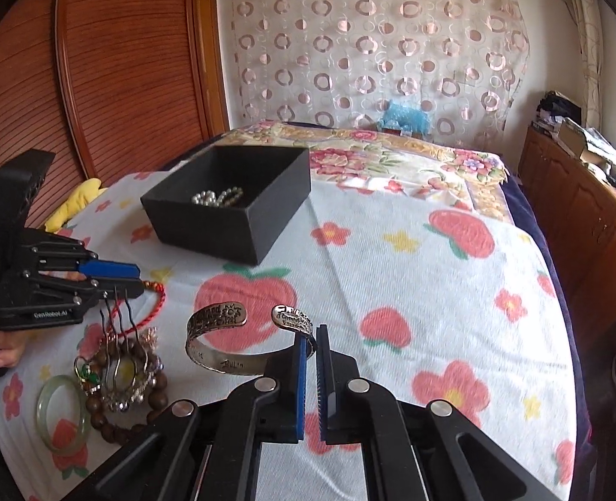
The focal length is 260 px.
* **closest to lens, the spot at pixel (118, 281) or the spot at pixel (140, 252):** The spot at pixel (118, 281).
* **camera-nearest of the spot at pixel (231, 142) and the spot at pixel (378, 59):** The spot at pixel (231, 142).
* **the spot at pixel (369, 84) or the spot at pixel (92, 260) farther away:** The spot at pixel (369, 84).
